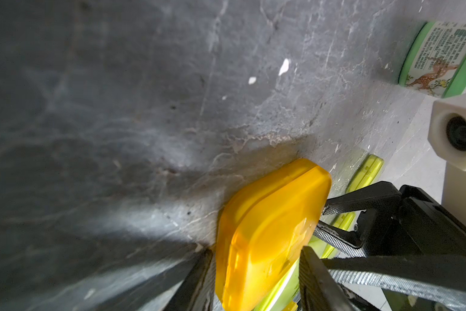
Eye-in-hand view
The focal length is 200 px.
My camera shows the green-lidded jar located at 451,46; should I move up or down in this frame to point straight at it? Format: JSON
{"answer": "up"}
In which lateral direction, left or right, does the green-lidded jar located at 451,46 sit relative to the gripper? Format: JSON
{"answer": "right"}
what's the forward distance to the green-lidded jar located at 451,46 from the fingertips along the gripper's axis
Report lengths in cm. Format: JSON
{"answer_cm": 13.0}
